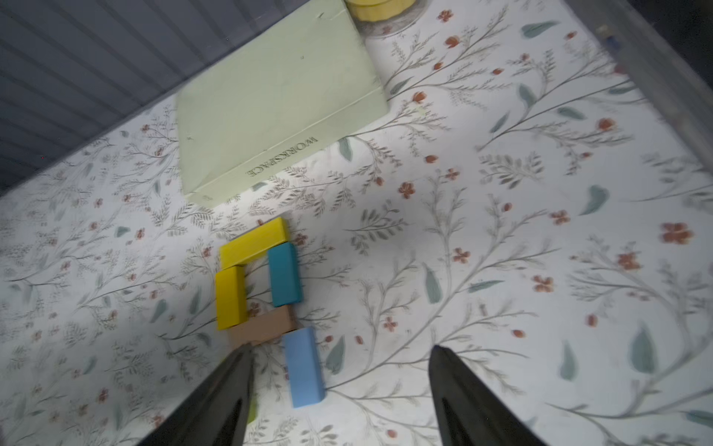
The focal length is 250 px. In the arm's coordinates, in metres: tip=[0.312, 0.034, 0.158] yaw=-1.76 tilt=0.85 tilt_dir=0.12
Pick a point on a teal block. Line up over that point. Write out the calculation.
Teal block: at (285, 275)
Where the gripper would land: (399, 334)
Offset right in the picture ≈ -0.116 m
Offset up in the picture ≈ 0.050 m
Picture right, in the arm's axes = (cos(yaw), sin(yaw)) = (cos(-1.76), sin(-1.76)) = (-0.188, -0.982)
Picture up, in the arm's axes = (-sin(yaw), cos(yaw)) = (0.982, -0.188)
Move = offset right × picture right + offset up × picture up = -0.116 × (-0.188, -0.982) + 0.050 × (0.982, -0.188) = (0.071, 0.105) m
Target = tip + move = (0.312, 0.034) + (0.071, 0.105) = (0.383, 0.139) m
Length of the move = √(0.071² + 0.105²) = 0.127 m
Lined up before moving (within 0.02 m)? 0.127 ≥ 0.02, so no
